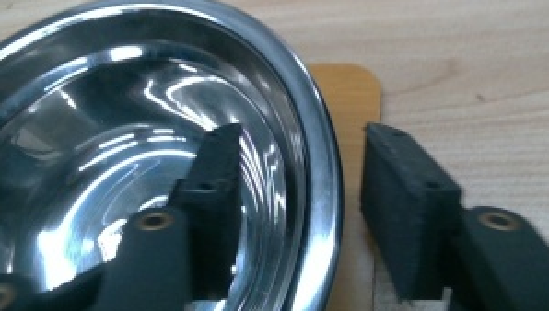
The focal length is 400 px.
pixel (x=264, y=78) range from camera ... 0.090m
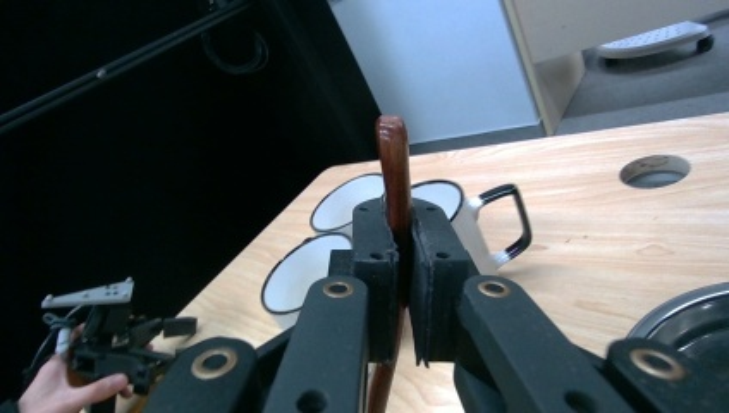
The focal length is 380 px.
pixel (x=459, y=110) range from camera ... 1.692m
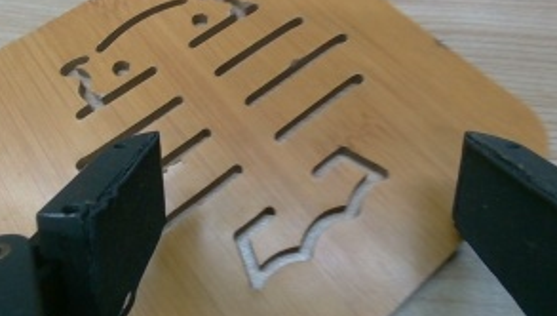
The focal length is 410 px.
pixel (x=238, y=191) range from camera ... 0.117m
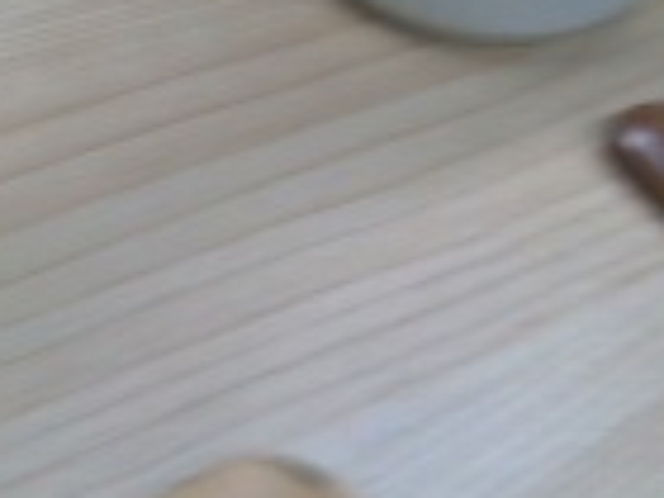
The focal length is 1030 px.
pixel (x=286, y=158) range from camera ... 0.192m
